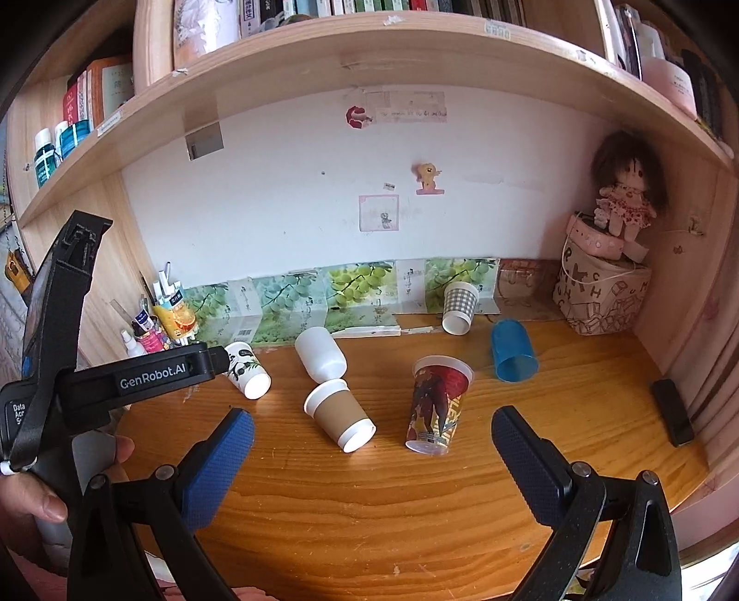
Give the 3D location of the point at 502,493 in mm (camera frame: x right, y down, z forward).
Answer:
(163, 211, 288)

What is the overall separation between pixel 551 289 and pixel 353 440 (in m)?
0.553

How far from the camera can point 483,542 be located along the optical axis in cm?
24.4

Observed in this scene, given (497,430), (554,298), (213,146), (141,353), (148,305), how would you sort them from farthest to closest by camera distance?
(554,298), (148,305), (141,353), (213,146), (497,430)

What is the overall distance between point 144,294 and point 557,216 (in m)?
0.899

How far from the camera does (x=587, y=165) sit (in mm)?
380

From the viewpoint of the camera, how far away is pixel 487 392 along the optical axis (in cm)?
41.4

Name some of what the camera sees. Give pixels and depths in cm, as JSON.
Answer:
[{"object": "comic cup", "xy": [437, 407], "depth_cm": 33.1}]

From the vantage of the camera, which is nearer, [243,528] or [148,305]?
[243,528]

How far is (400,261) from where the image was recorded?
0.546 m

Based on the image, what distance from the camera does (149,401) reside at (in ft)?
1.450

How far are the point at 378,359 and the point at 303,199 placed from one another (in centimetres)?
31.6

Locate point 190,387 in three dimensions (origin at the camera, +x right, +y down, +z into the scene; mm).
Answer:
(-360, 120, 468)

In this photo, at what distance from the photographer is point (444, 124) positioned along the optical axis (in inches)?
14.78

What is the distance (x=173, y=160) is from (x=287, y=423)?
1.780 feet

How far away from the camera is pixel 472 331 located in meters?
0.524

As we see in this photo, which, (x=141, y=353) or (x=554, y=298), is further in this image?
(x=554, y=298)

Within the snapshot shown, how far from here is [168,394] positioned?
456 mm
